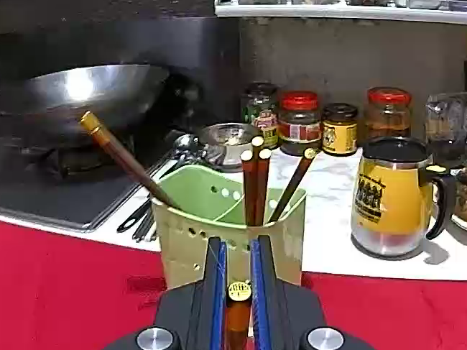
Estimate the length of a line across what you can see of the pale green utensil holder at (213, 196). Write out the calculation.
Real size ≈ 14.3 cm
Edges: (156, 227), (304, 223)
Size in pixels = √((304 − 156)² + (227 − 223)²) = 148 px
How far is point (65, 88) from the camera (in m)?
0.916
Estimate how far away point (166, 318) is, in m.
0.091
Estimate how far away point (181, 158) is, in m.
0.845
